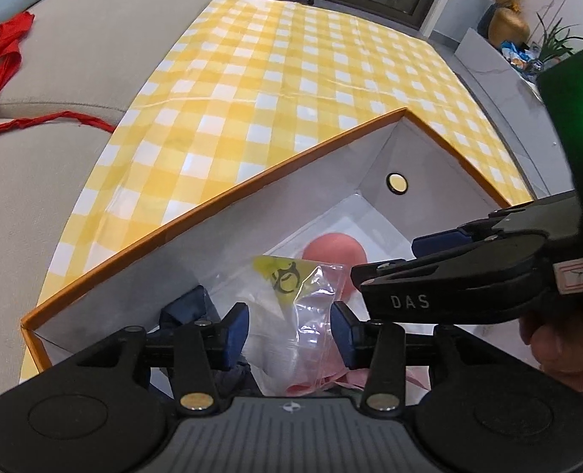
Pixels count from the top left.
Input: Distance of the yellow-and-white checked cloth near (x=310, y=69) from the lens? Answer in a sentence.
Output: From where the picture was taken, the yellow-and-white checked cloth near (x=310, y=69) is about 17.7 inches away.
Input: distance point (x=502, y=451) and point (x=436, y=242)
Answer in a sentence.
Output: The Euclidean distance from point (x=502, y=451) to point (x=436, y=242) measures 7.2 inches.
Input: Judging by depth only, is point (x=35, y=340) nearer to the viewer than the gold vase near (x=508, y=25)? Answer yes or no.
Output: Yes.
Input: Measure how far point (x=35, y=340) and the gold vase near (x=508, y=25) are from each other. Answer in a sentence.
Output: The actual distance between point (x=35, y=340) and the gold vase near (x=508, y=25) is close to 102.3 inches.
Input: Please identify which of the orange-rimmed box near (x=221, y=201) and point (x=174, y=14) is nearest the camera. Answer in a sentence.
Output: Between the orange-rimmed box near (x=221, y=201) and point (x=174, y=14), the lens is nearest to the orange-rimmed box near (x=221, y=201).
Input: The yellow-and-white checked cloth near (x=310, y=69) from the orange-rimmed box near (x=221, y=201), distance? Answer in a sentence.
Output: The Euclidean distance from the yellow-and-white checked cloth near (x=310, y=69) to the orange-rimmed box near (x=221, y=201) measures 15.5 inches.
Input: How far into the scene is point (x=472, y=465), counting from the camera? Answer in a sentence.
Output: In this image, the depth of point (x=472, y=465) is roughly 1.5 inches.
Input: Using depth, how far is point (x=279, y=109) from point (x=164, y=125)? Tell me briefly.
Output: Straight-line distance, point (x=279, y=109) to point (x=164, y=125): 5.6 inches.
